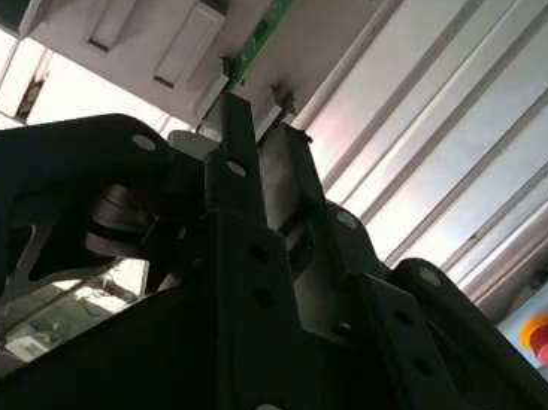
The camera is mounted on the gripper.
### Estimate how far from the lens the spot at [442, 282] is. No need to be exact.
Approx. 13 cm.

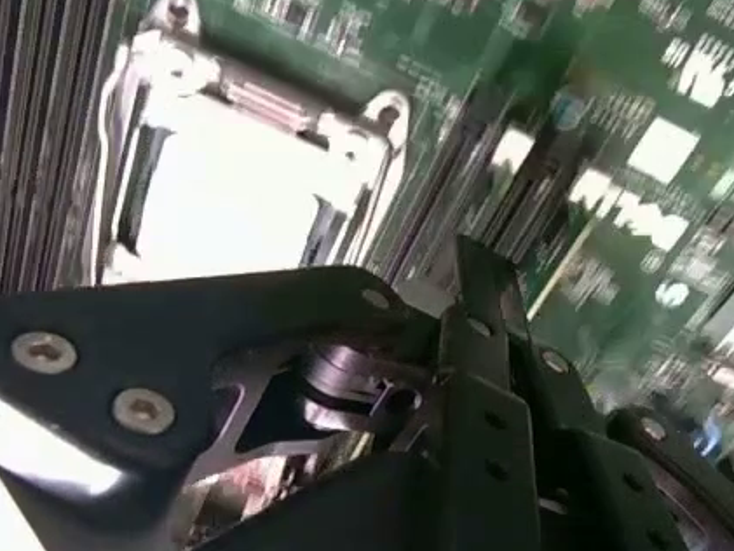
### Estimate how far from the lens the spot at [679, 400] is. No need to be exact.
Approx. 21 cm.

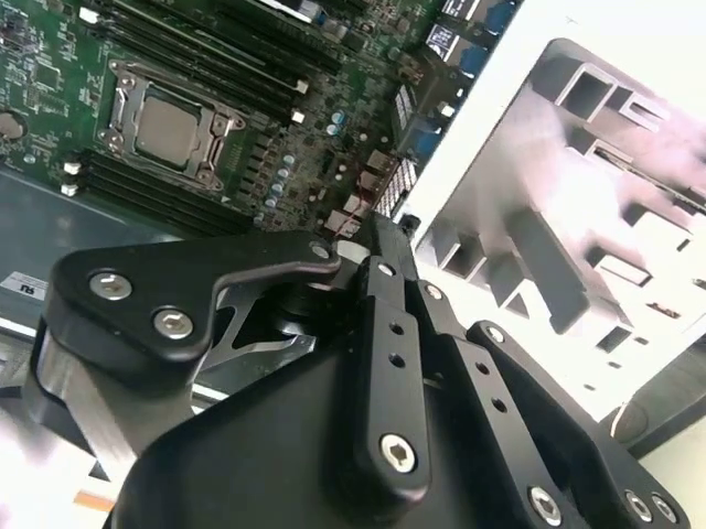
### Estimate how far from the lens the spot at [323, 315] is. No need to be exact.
Approx. 12 cm.

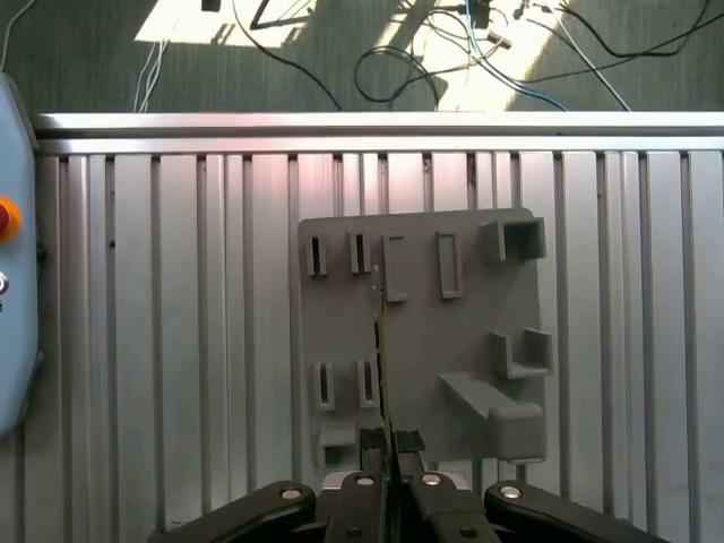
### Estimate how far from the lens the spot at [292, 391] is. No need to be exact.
Approx. 39 cm.

